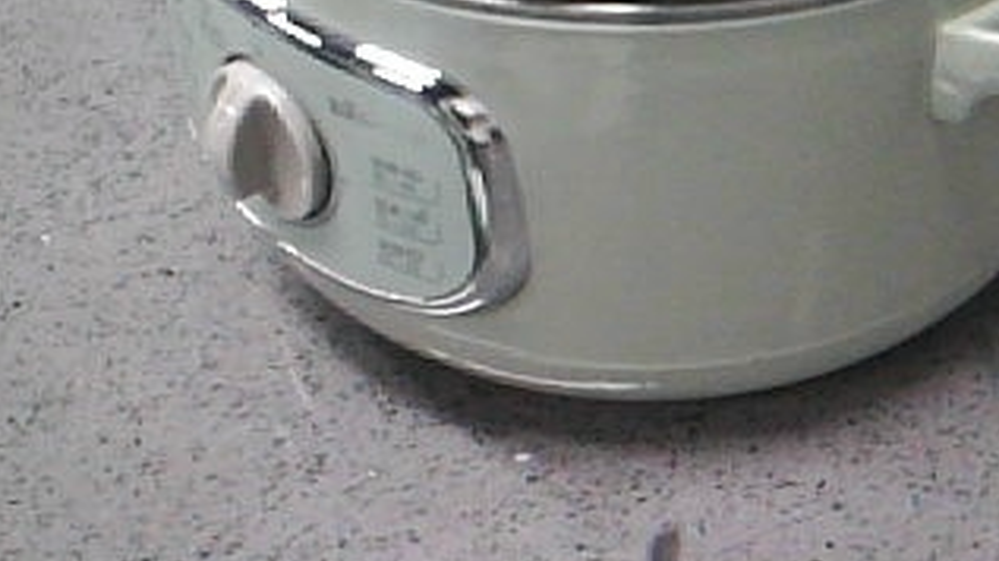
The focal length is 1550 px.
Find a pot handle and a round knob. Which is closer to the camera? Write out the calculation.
Pot handle: pixel (981, 61), depth ≈ 32.0 cm
Round knob: pixel (259, 140), depth ≈ 35.5 cm
Comparison: 32.0 < 35.5
Closer to the camera: pot handle
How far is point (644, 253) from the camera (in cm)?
34.4
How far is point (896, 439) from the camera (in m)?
0.399
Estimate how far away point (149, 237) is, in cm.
45.9
